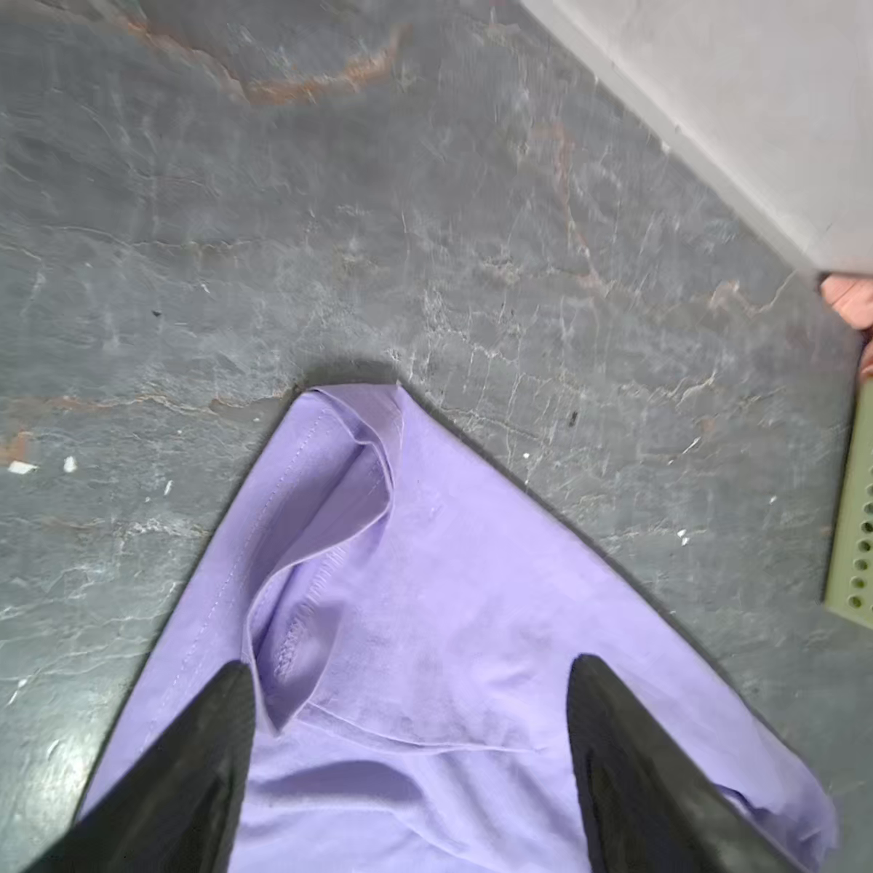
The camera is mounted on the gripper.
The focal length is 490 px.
- Are the gripper fingertips closer than 37 cm to the crumpled purple t-shirt @ (417, 575)? True or false?
- true
